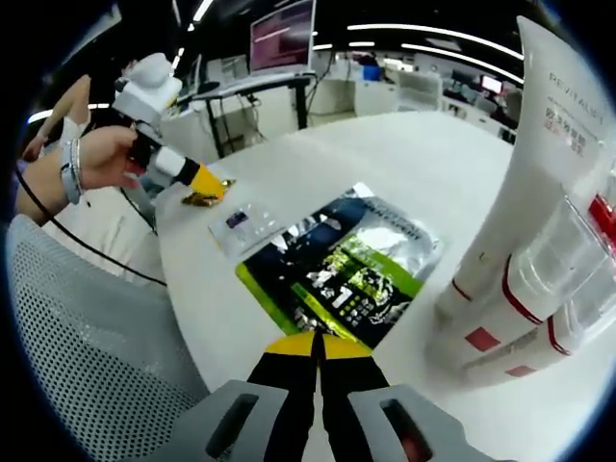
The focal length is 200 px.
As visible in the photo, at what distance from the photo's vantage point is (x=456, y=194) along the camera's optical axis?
9.01 inches

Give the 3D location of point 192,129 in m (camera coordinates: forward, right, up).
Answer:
(1.210, -1.015, 0.879)

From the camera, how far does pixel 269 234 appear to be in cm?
18.6

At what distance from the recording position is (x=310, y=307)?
0.442 feet

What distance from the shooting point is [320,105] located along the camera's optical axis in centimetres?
276.4

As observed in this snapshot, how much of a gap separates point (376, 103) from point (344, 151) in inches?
102.53

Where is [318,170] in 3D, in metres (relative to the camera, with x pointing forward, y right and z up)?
(0.265, -0.002, 0.093)

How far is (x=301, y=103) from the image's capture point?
1.984 feet

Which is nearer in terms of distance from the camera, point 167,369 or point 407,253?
point 167,369

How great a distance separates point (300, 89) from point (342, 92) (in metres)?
2.856

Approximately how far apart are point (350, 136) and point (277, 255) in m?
0.314

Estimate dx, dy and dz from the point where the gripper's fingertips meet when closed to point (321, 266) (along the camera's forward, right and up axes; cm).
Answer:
(2.9, -0.9, 3.5)

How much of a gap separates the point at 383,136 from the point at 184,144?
5.340 feet

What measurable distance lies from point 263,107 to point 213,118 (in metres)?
0.484

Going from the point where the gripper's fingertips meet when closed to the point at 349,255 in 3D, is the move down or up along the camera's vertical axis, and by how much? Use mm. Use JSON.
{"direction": "up", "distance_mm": 43}

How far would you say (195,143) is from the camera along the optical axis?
1.313m

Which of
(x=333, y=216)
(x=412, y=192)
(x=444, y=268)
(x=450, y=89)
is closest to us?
(x=444, y=268)

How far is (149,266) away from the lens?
16.4 centimetres

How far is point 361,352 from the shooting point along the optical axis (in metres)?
0.081

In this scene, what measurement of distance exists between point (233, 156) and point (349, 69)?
2.976 meters

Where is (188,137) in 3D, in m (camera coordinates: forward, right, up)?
(1.236, -1.060, 0.828)

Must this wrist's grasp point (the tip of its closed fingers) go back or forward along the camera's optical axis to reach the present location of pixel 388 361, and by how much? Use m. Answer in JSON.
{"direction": "back", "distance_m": 0.020}

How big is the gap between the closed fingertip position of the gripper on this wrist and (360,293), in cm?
2.8

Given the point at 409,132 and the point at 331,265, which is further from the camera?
the point at 409,132

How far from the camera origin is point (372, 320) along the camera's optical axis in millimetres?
126

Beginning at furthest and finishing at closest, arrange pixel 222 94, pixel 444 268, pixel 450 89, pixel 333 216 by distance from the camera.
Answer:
pixel 450 89
pixel 222 94
pixel 333 216
pixel 444 268
